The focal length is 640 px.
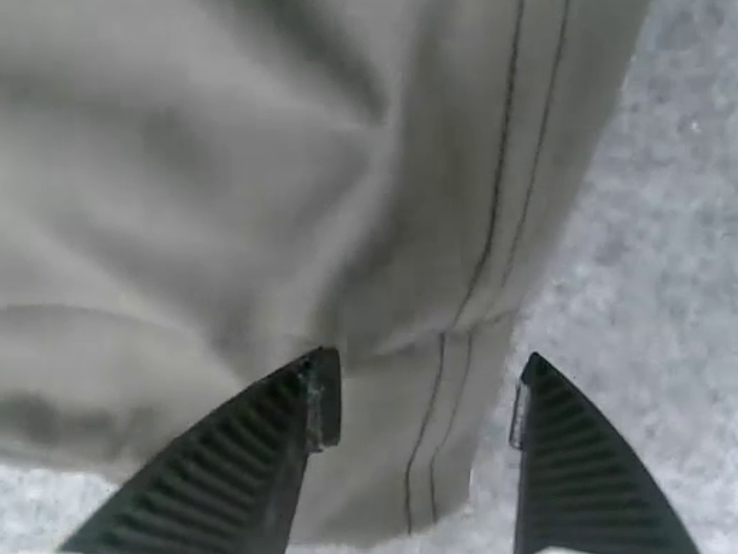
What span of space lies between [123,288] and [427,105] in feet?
0.250

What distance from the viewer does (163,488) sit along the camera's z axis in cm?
9.0

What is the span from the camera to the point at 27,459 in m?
0.168

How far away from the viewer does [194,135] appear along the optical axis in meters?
0.124

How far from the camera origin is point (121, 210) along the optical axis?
0.431 ft

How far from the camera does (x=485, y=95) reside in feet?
0.375

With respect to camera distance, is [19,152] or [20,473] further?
[20,473]

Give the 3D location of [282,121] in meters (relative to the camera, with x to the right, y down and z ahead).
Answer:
(-0.016, -0.029, 0.120)

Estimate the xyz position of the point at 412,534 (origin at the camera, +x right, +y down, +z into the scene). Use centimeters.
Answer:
(1.3, 7.8, 19.4)

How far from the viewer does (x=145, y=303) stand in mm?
143

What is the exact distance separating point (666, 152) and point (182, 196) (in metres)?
0.097

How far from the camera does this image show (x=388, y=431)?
0.519ft

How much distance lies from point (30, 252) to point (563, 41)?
114 mm

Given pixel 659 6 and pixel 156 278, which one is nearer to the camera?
pixel 659 6

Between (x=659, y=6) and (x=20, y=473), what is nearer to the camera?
(x=659, y=6)

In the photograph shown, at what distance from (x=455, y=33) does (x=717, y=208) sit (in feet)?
0.220

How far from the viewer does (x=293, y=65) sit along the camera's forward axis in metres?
0.114
